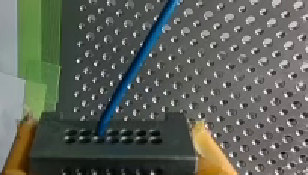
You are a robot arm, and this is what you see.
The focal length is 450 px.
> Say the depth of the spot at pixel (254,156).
The z-distance from the camera to the spot at pixel (254,156) is 20.2 in.
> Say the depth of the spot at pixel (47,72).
The z-distance from the camera to the spot at pixel (47,72) is 19.9 in.
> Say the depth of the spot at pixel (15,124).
The z-distance from the camera to the spot at pixel (15,124) is 21.3 in.
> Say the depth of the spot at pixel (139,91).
The z-distance from the camera to the spot at pixel (139,91) is 19.7 in.
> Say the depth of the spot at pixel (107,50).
The z-distance from the camera to the spot at pixel (107,50) is 19.2 in.
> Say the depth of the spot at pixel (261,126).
The z-distance from the camera to the spot at pixel (261,126) is 19.7 in.
